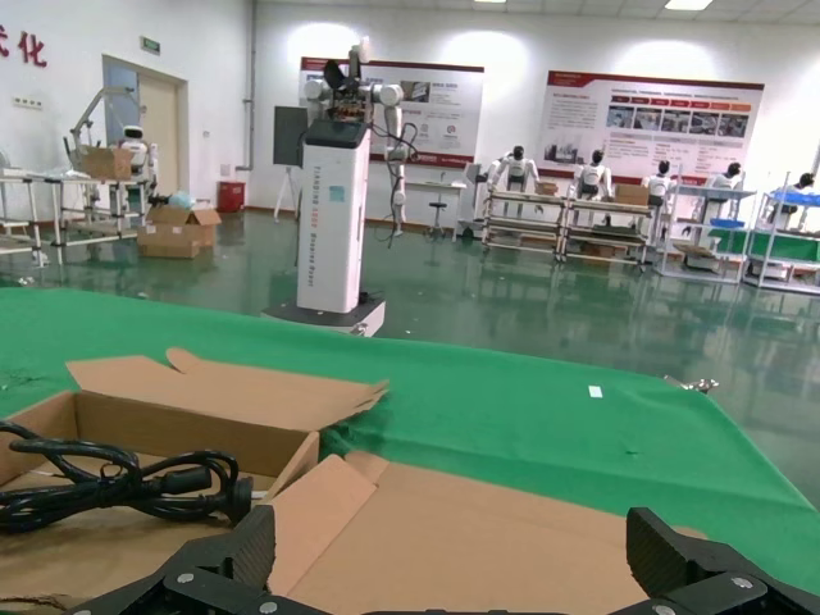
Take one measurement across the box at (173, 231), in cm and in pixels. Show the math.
True size ≈ 73.2 cm
Edges: (139, 230), (215, 234)
Apparent size = √((215 − 139)² + (234 − 230)²) = 76 px
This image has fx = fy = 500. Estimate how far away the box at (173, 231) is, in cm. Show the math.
Distance from the camera = focal length × true size / apparent size = 500 × 73.2 / 76 = 481.6 cm
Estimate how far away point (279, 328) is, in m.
0.833
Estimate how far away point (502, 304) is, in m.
4.123
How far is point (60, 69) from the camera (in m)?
4.832
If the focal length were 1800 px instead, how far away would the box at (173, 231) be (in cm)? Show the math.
Distance from the camera = focal length × true size / apparent size = 1800 × 73.2 / 76 = 1733.7 cm
